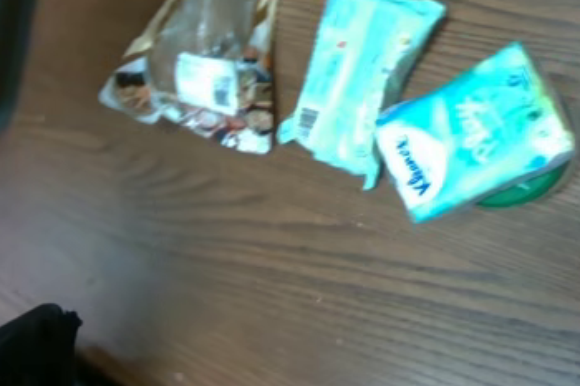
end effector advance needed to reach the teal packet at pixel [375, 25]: 26 centimeters.
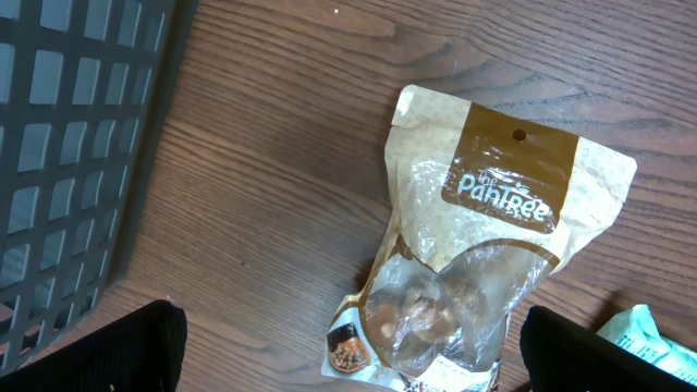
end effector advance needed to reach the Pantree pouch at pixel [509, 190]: 12 centimeters.
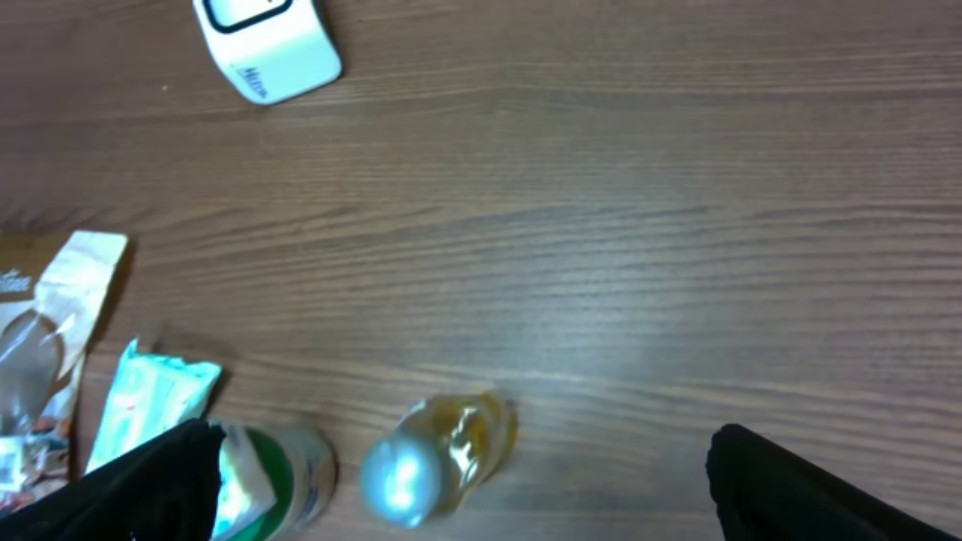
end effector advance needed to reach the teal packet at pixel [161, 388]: 21 centimeters.
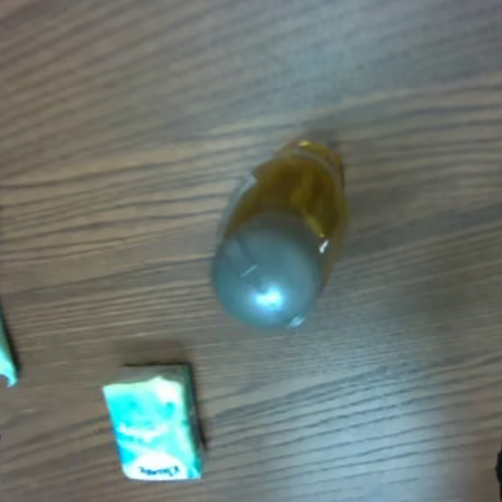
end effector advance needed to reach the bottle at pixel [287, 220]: 6 centimeters.
